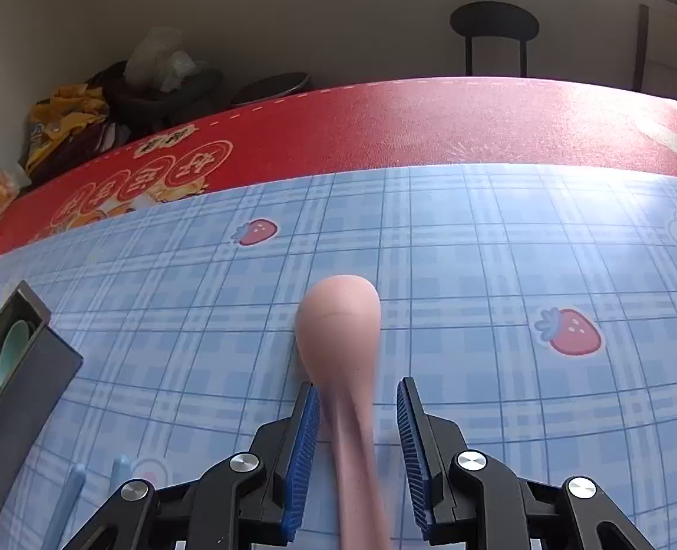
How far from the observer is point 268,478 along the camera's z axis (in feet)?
0.23

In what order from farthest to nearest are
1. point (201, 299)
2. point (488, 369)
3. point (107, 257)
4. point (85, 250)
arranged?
point (85, 250)
point (107, 257)
point (201, 299)
point (488, 369)

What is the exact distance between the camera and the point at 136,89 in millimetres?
826

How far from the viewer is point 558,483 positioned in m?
0.09

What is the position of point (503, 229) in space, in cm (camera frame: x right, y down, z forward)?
(8.7, -2.6, 17.9)

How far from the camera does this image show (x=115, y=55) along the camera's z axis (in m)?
0.96

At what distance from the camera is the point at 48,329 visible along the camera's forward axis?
0.510 ft

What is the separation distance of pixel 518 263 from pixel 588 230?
2.18 inches

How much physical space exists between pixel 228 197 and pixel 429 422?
8.84 inches

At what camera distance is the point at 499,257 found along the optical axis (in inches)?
6.57

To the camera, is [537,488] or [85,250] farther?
[85,250]

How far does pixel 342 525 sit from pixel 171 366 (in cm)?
11.3

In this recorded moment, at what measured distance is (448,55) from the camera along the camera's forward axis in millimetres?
906

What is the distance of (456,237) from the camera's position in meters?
0.18

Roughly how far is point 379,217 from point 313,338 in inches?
3.74

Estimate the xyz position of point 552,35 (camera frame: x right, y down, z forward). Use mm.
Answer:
(623, -742, 778)

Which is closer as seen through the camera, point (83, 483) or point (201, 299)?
point (83, 483)

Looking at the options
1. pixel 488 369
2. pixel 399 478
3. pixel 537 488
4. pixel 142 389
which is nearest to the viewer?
pixel 537 488

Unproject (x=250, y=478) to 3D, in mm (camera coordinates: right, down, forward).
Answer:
(-19, 42, 67)

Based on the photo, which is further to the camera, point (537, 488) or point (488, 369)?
point (488, 369)

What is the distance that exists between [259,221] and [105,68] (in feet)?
4.29

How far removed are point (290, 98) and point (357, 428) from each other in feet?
1.27

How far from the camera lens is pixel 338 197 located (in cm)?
22.7
